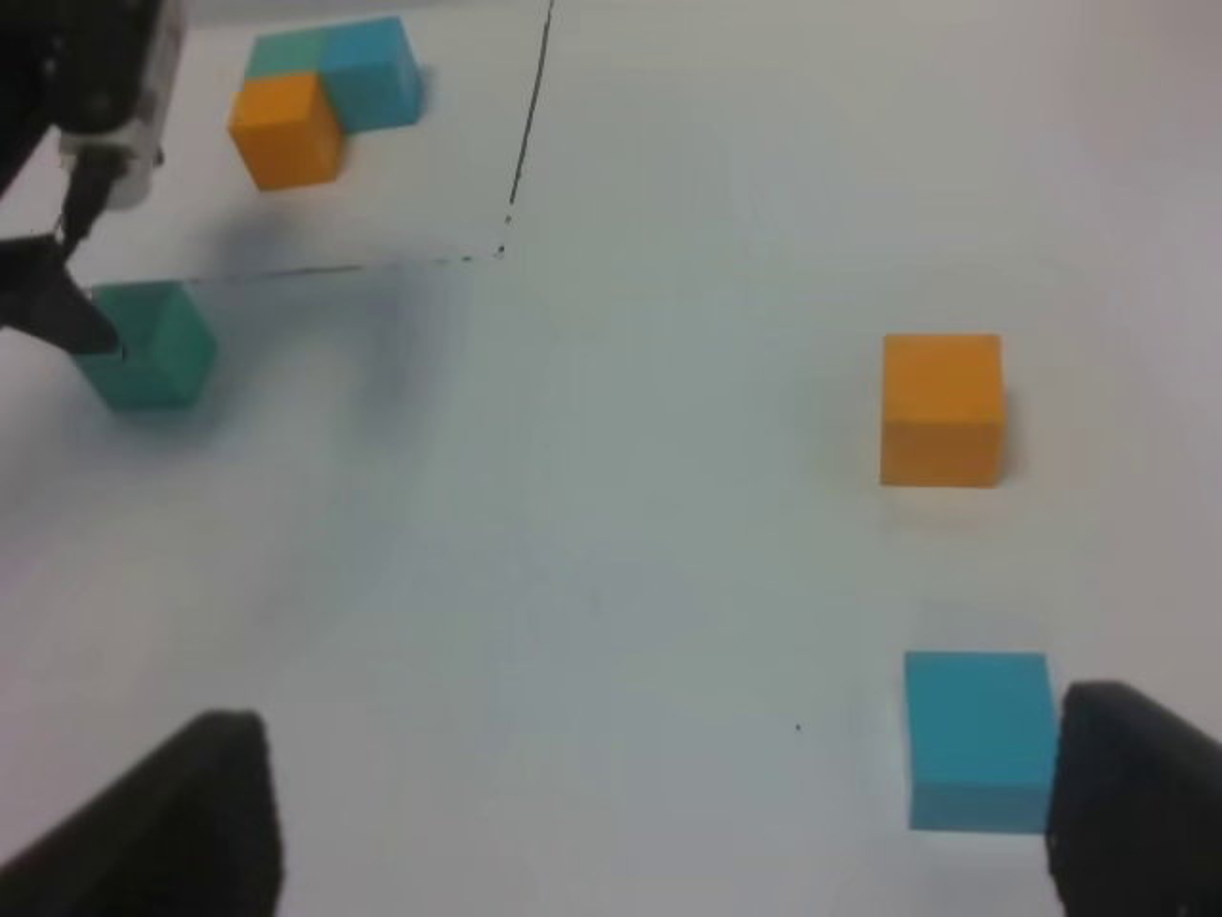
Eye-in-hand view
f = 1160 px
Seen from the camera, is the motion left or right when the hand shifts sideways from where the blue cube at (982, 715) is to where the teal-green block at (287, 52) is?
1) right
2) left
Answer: 2) left
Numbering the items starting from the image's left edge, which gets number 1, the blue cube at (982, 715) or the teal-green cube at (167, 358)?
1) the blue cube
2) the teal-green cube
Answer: 2) the teal-green cube
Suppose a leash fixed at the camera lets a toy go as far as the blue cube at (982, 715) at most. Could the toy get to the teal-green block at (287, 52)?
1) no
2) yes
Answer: 1) no
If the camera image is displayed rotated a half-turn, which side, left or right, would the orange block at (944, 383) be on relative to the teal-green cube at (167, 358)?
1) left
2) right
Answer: 1) left
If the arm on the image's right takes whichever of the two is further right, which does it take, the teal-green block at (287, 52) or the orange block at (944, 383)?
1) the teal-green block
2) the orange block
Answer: 2) the orange block
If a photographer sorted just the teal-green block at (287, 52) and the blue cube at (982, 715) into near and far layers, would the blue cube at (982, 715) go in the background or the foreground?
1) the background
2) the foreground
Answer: 2) the foreground
